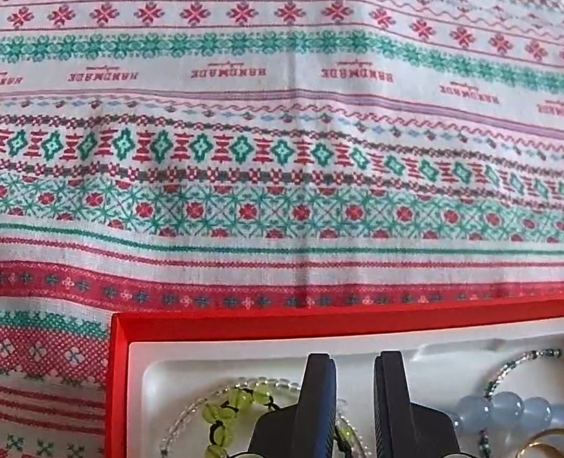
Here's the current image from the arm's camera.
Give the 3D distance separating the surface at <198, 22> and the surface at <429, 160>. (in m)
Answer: Close to 0.163 metres.
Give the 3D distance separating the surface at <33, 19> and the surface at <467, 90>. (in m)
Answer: Close to 0.281 metres.
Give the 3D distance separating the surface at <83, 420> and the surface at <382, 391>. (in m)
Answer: Close to 0.119 metres.
